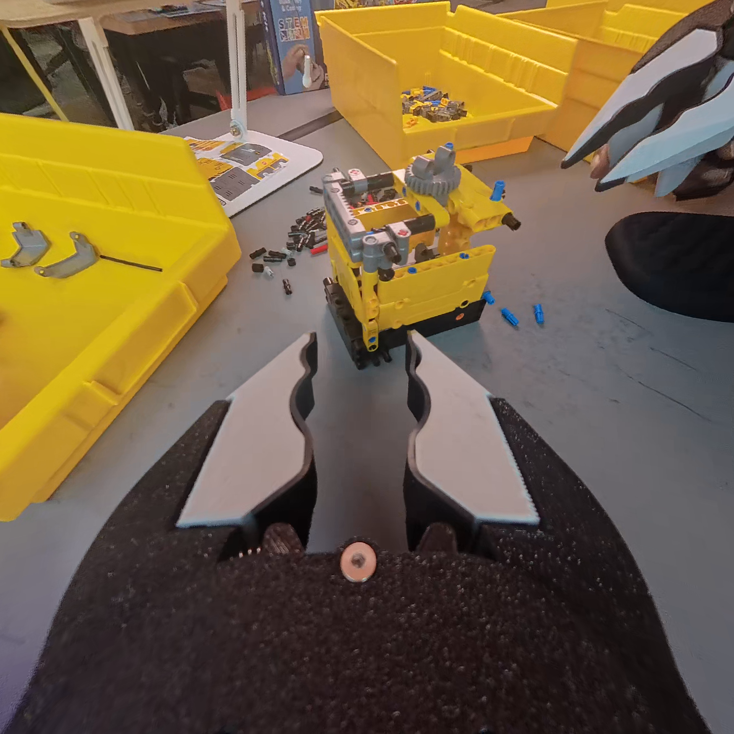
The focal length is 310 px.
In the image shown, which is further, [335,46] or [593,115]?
[335,46]

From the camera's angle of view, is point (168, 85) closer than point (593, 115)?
No

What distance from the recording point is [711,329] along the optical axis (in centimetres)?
23.3

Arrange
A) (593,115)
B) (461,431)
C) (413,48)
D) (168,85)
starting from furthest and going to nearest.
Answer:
(168,85) > (413,48) > (593,115) > (461,431)

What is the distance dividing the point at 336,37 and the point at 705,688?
0.628 m

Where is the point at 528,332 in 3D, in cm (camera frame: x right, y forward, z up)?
(12.3, 23.4, 2.6)

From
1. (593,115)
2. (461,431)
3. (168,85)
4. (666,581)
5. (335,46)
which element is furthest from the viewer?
(168,85)

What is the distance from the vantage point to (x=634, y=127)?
212 mm

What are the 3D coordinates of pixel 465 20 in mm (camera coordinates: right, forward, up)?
(142, 444, 500)

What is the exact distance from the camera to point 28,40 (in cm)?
206.9

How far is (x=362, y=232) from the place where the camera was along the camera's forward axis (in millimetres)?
144

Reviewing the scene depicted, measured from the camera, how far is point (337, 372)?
0.704 ft

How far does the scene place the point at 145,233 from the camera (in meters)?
0.251

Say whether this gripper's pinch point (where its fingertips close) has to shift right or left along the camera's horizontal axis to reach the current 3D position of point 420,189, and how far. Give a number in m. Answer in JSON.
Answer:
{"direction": "right", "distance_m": 0.027}

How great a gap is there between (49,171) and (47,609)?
288mm

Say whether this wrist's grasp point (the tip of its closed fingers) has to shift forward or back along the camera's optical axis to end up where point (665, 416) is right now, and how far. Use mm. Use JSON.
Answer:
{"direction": "forward", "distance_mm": 41}

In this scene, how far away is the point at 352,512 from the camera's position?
16.4 centimetres

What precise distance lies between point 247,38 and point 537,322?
8.045 feet

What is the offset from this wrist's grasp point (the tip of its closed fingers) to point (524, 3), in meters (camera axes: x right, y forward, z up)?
(0.359, 0.550, 0.816)

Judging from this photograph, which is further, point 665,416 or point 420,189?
point 665,416

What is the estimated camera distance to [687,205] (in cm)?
33.3

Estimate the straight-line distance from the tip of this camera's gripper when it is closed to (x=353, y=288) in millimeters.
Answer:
43

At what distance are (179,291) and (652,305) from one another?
1.158ft

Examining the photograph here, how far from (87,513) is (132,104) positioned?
9.642 feet

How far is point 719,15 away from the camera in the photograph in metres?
0.185

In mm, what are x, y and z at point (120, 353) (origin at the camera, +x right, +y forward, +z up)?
(-134, 167, 7)

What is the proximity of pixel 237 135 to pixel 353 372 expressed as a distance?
15.49 inches
